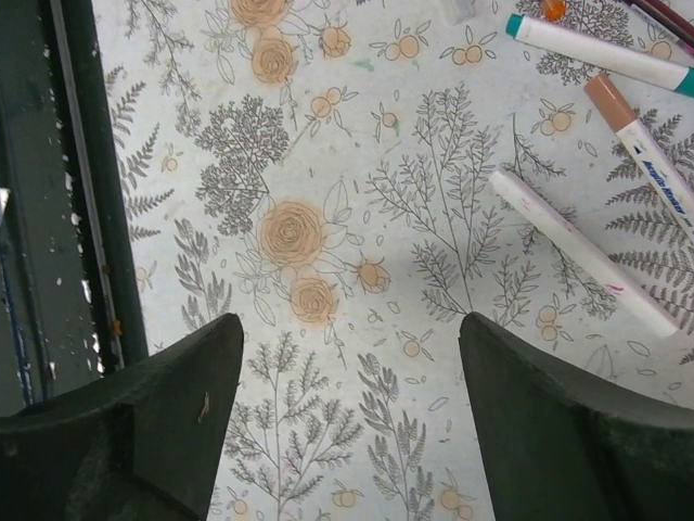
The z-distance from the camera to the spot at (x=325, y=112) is 0.279 m.
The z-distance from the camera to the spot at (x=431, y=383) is 0.268 m.
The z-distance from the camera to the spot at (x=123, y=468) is 0.074 m.
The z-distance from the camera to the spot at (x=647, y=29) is 0.245 m.
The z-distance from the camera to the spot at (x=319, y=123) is 0.280 m.
